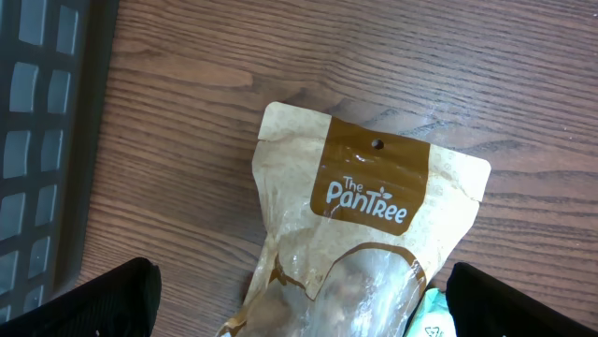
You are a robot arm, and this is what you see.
Input: Along the approach axis only, how far from the fingertips to the brown PanTree pouch at (x=370, y=193)?
Options: 0.146 meters | 0.087 meters
Output: 0.087 meters
Input: Q: lateral offset of the brown PanTree pouch at (x=370, y=193) from the end effector's fingertips.
Options: left: 0.043 meters | right: 0.043 meters
Output: right: 0.043 meters
